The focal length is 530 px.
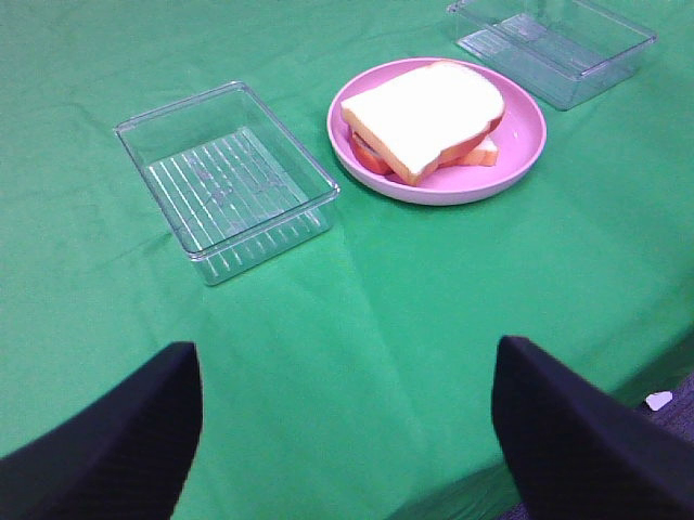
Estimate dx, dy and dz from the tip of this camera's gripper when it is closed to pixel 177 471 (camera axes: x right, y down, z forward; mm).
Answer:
(-33, 14, -15)

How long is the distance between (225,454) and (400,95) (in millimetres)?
357

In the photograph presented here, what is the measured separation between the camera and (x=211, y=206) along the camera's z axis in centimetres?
49.4

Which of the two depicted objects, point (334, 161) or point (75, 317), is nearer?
point (75, 317)

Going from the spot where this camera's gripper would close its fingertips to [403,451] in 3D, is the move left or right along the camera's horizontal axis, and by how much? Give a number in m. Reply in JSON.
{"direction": "right", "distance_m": 0.038}

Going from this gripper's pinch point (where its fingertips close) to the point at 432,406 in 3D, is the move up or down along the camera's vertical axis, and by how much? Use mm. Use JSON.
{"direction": "down", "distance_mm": 85}

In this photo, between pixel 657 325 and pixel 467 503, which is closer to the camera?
pixel 467 503

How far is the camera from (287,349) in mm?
398

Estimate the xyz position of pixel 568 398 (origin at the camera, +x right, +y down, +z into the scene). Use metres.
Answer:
(0.037, 0.027, 0.089)

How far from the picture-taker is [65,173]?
52.7 cm

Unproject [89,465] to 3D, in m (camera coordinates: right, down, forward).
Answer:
(-0.034, 0.030, 0.072)

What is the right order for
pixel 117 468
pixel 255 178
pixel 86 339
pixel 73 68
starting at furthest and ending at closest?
1. pixel 73 68
2. pixel 255 178
3. pixel 86 339
4. pixel 117 468

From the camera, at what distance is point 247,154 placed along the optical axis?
54.0 centimetres

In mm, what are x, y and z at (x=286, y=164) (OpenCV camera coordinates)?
(-56, -70, 515)

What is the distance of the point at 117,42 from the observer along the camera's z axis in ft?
2.247

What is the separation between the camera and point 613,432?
0.079 meters

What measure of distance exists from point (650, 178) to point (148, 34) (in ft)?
2.002

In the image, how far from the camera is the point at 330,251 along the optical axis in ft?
1.502

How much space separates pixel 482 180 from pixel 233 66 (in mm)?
335

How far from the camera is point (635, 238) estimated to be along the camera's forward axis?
1.513 feet

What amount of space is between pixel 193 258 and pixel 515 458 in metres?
0.324

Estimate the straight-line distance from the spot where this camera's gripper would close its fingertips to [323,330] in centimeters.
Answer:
29.0

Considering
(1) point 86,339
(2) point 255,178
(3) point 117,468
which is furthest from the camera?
(2) point 255,178

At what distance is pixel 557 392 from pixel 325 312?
1.090ft

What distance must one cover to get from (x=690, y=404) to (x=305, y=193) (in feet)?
3.309

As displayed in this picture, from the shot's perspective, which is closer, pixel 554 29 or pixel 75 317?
pixel 75 317

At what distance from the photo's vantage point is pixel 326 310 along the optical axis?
41.9 cm
